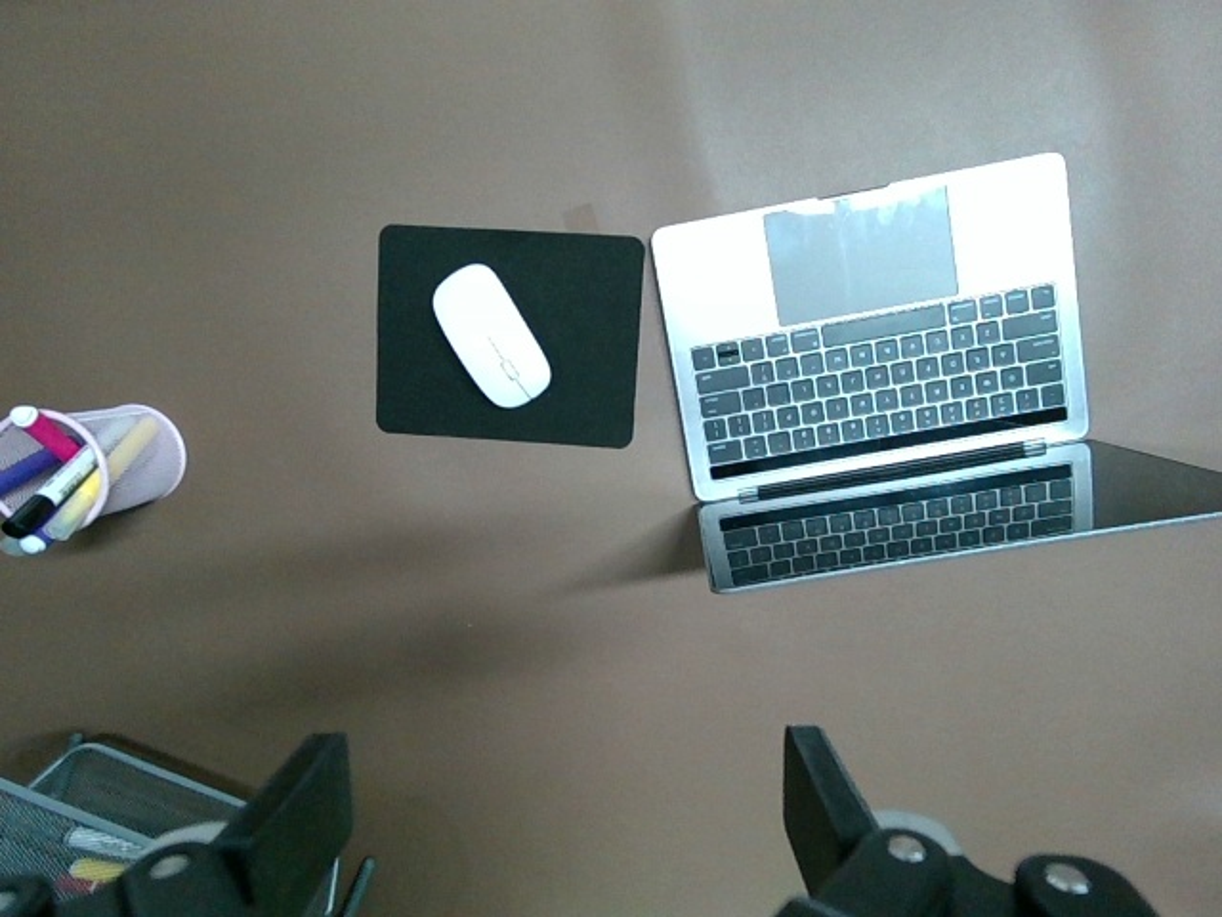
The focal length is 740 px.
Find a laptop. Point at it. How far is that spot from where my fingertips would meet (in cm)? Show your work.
Where the fingertips would meet: at (570, 746), depth ≈ 16.4 cm
Laptop: at (875, 344), depth ≈ 55.4 cm
Forward = object depth − fingertip depth = 55.4 − 16.4 = 39.0 cm
Right of the fingertips ≈ 20.4 cm
Down from the fingertips ≈ -15.4 cm
Distance = √(forward² + right² + down²) = √(39.0² + 20.4² + (-15.4)²) = 46.6 cm
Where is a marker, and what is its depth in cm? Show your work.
Position in the image: (23, 415)
Opposite edges: (14, 407), (73, 455)
Size in the image = √((73 − 14)² + (455 − 407)²) = 76 px
Actual size ≈ 5.2 cm
Distance from the camera = focal length × actual size ÷ size in the image = 740 × 5.2 ÷ 76 = 50.6 cm
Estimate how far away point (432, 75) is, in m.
0.552
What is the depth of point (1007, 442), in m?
0.559
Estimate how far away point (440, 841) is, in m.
0.647
